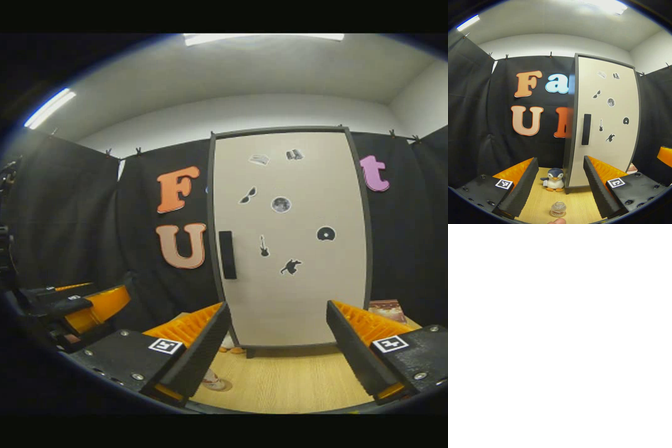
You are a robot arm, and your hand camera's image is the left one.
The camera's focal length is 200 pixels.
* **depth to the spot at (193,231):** 934 mm
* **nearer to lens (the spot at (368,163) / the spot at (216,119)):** the spot at (368,163)
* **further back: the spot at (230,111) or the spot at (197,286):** the spot at (230,111)
